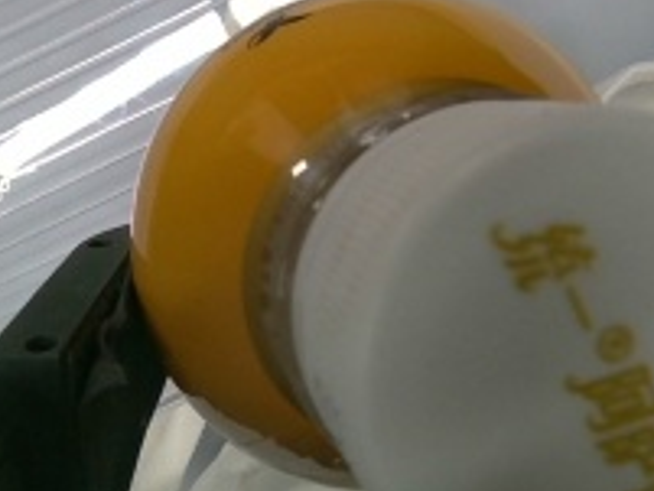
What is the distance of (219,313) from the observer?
0.265 feet

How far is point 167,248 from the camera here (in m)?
0.08

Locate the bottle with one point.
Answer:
(294, 177)

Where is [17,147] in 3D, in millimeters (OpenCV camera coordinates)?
(-102, -32, 227)

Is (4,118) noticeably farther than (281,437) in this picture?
Yes

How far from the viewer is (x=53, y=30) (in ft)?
0.73

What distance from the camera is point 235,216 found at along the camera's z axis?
0.08m

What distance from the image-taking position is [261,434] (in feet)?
0.28

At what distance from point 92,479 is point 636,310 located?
0.06 metres

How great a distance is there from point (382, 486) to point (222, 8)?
7.99 inches

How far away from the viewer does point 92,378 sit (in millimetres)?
77

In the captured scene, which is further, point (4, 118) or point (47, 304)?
point (4, 118)

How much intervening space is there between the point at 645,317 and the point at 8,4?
0.23 metres

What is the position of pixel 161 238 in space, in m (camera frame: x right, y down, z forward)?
(-0.020, -0.001, 0.083)

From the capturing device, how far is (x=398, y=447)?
51 millimetres

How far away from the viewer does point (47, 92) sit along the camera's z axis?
225 mm
